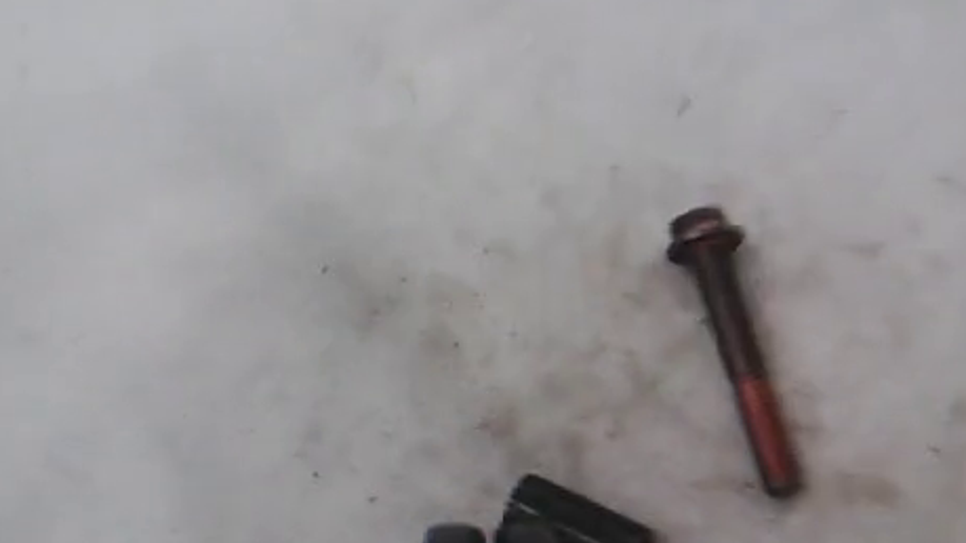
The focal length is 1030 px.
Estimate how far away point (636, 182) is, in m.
0.306
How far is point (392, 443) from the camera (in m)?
0.300
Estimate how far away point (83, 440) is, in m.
0.339
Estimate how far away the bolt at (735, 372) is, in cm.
27.2
